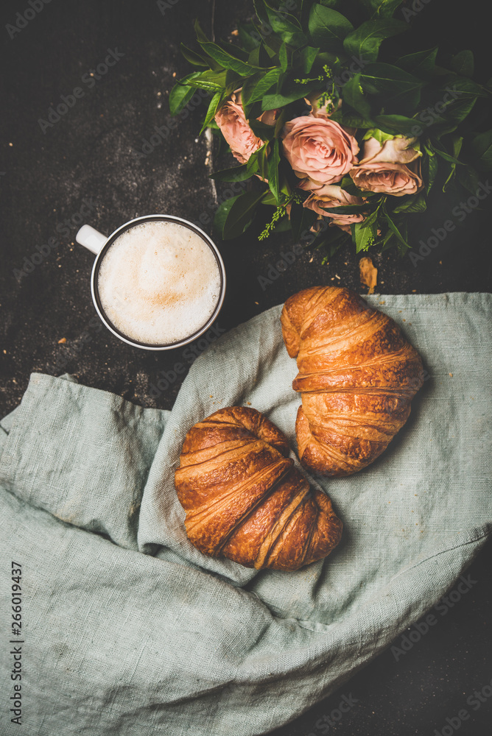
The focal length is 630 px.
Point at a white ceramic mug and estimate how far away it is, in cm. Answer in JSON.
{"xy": [100, 252], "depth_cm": 44.1}
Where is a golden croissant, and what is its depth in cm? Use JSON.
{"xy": [347, 377], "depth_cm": 45.9}
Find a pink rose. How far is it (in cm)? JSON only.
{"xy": [319, 149], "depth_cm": 37.5}
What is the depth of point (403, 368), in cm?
46.1
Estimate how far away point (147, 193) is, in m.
0.525
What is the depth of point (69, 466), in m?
0.498
